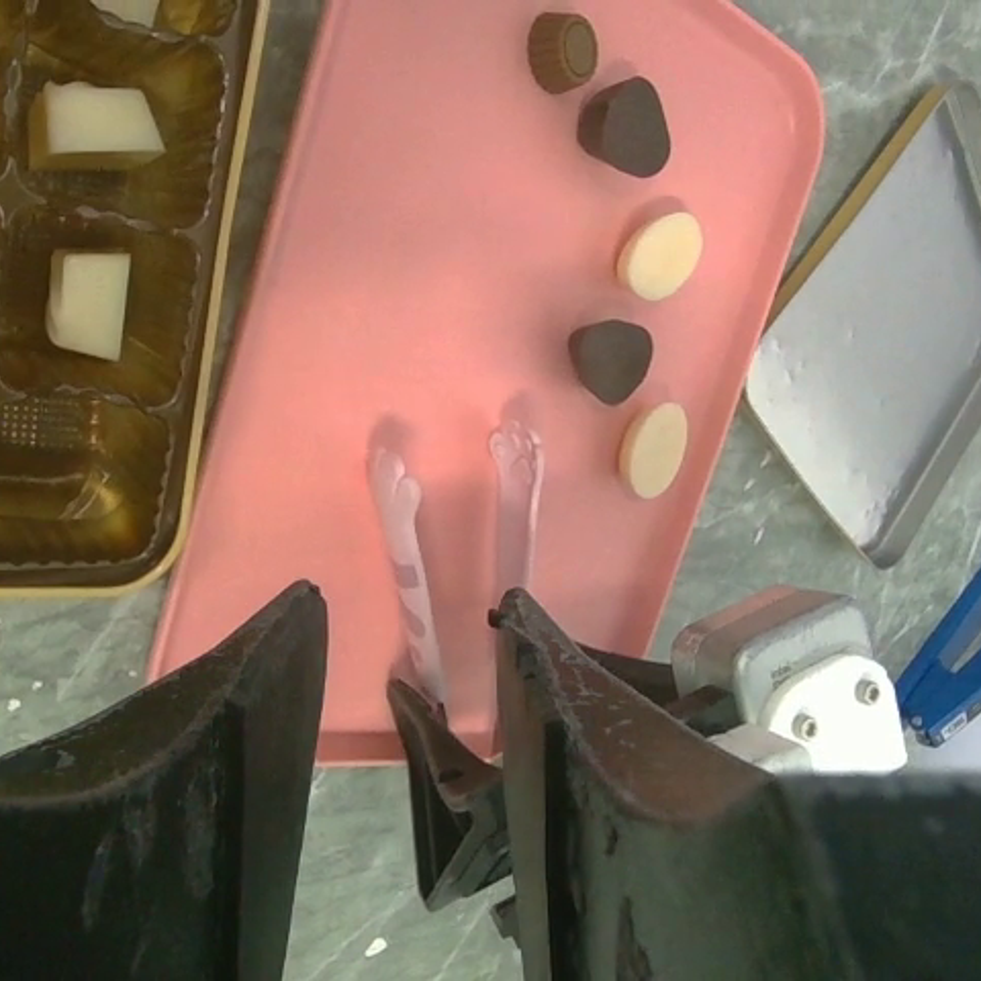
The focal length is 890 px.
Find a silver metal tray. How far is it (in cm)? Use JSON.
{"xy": [902, 332], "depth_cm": 44.9}
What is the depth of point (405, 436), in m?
0.313
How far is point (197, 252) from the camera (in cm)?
20.8
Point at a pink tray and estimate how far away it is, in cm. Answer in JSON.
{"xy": [450, 223], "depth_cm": 29.7}
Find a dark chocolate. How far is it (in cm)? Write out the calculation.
Pixel: (565, 39)
Opposite edges: (528, 54), (597, 54)
Span in the image = 597 − 528 = 69 px
Actual span ≈ 2.3 cm
Depth = focal length × actual span ÷ span in the image = 890 × 2.3 ÷ 69 = 29.7 cm
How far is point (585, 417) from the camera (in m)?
0.353
